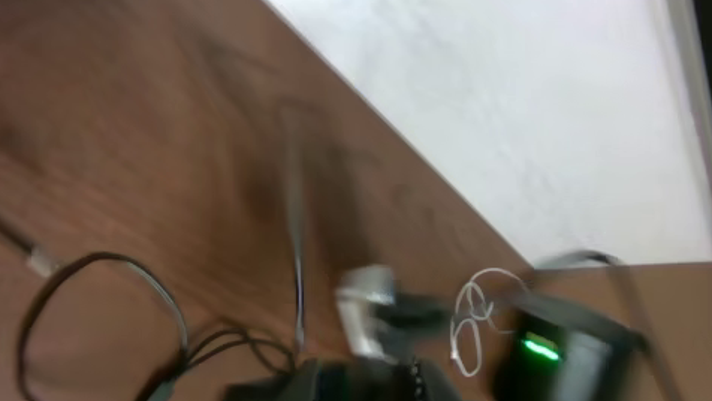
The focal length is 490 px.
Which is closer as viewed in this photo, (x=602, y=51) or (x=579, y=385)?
(x=579, y=385)

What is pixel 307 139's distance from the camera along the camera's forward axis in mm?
579

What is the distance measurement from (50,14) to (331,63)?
1.045 feet

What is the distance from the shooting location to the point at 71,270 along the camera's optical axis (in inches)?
14.41

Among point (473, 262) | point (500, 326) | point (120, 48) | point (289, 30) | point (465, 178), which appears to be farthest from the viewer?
point (500, 326)

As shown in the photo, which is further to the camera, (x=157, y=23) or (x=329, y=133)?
(x=329, y=133)

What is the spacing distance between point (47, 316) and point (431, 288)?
1.747ft

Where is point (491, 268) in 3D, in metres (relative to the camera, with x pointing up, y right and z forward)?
(-0.132, 0.262, 0.931)

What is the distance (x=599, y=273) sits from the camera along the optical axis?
102.1 cm

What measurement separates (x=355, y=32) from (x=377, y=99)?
12.1cm

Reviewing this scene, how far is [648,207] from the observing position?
77.2 cm

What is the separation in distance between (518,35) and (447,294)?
0.428 metres

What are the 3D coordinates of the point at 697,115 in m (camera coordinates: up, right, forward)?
(0.105, 0.423, 0.587)

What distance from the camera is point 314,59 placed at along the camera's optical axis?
605 millimetres

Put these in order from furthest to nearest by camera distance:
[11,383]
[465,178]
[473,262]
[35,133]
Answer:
[473,262]
[465,178]
[35,133]
[11,383]

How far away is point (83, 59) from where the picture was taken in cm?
39.2

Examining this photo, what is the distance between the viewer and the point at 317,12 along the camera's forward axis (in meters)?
0.552

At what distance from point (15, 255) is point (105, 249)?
60mm

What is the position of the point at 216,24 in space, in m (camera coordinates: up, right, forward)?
(0.176, -0.140, 0.495)

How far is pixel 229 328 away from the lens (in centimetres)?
46.7

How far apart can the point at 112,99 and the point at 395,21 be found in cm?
30.0

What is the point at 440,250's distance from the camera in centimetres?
79.0
